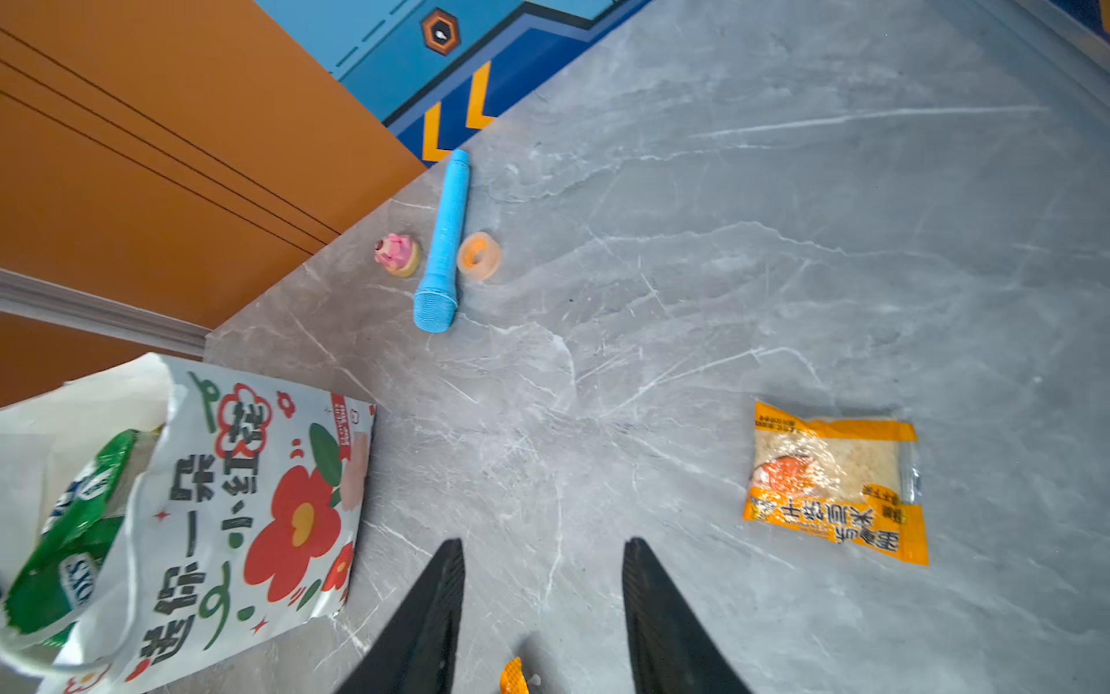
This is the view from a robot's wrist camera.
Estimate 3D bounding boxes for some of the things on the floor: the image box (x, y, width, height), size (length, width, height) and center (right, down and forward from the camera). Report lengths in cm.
1. small orange packet: [743, 402, 185, 164]; [9.1, 7.3, 3.1]; [17.6, 7.5, 25.2] cm
2. orange tape roll: [457, 232, 44, 48]; [4.9, 4.8, 1.7]; [-8.8, -9.9, 45.6] cm

